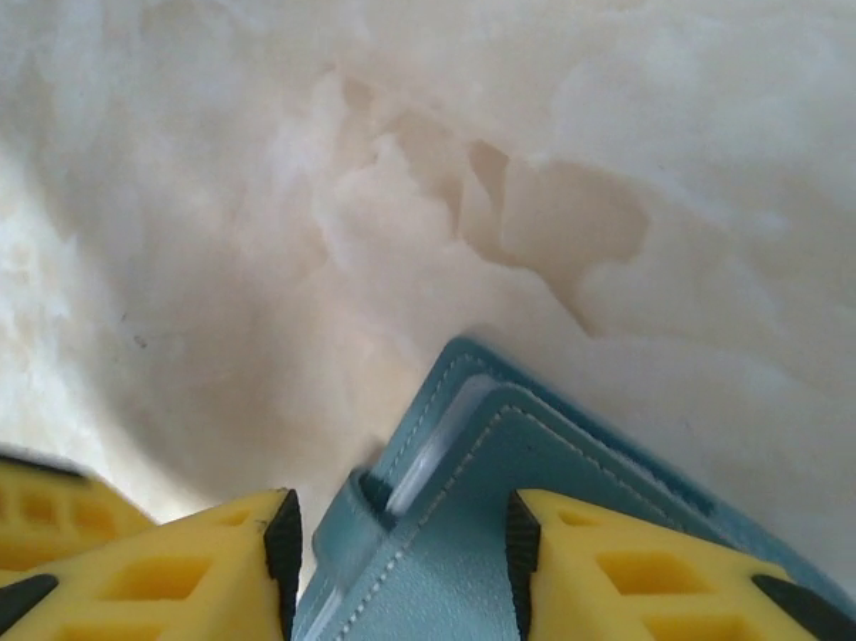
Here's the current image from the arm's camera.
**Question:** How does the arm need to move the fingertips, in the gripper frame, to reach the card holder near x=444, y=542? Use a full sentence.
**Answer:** For the jaws to reach the card holder near x=444, y=542, they need to travel 0.007 m to the right, 0.006 m down and 0.000 m forward.

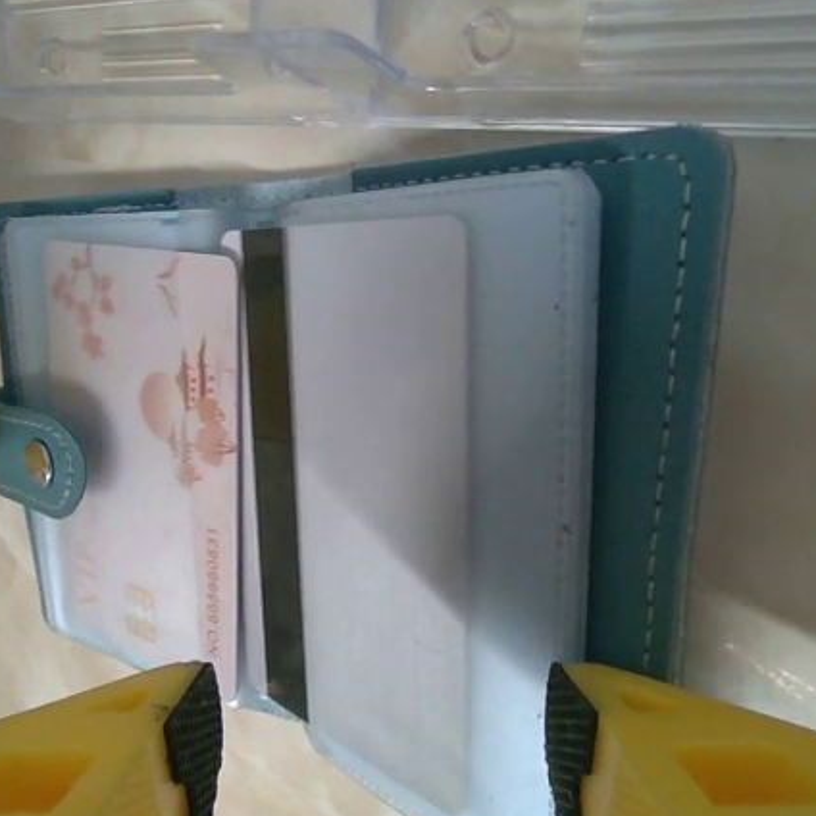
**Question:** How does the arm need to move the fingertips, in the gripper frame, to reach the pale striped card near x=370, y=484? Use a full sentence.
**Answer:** For the jaws to reach the pale striped card near x=370, y=484, they need to travel 0.002 m to the left, 0.014 m up and 0.028 m forward.

